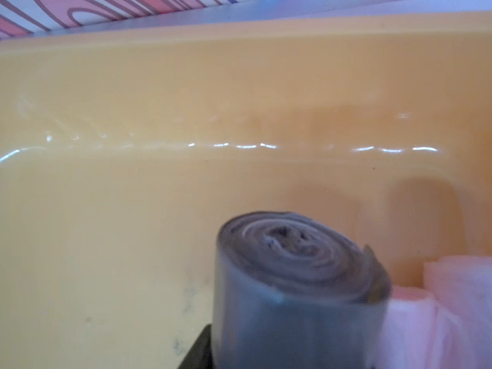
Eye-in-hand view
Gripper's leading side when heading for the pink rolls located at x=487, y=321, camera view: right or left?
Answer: Right.
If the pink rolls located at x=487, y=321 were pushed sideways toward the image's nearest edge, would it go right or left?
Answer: Right.
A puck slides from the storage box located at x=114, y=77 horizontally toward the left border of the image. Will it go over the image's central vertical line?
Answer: No.
